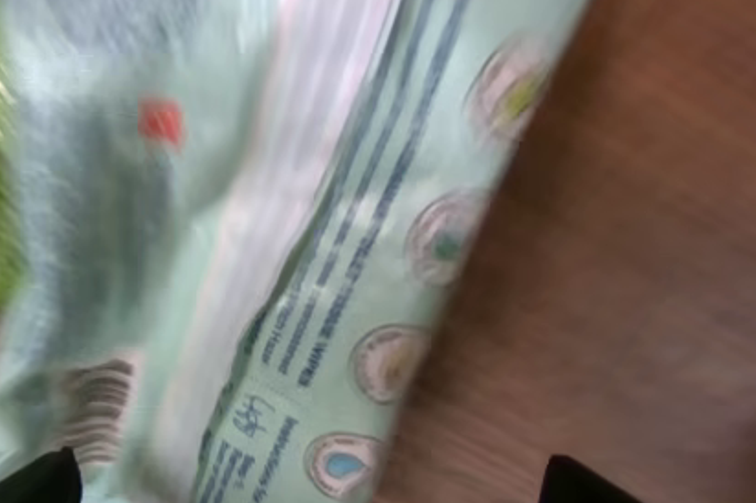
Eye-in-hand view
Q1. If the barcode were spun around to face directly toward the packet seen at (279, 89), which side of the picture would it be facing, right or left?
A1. right

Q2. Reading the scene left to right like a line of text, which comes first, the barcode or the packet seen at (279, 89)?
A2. the barcode

